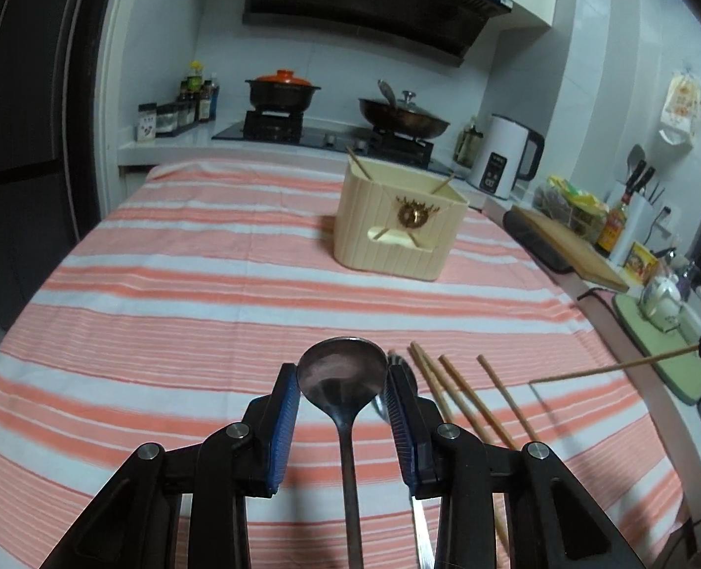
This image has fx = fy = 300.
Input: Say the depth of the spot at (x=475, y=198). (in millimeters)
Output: 802 mm
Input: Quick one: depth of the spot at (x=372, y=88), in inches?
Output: 43 in
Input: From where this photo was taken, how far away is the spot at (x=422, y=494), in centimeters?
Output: 6 cm
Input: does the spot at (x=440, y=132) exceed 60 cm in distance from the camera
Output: yes
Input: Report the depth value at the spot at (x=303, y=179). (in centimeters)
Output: 66 cm
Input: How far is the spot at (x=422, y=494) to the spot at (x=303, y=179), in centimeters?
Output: 68 cm
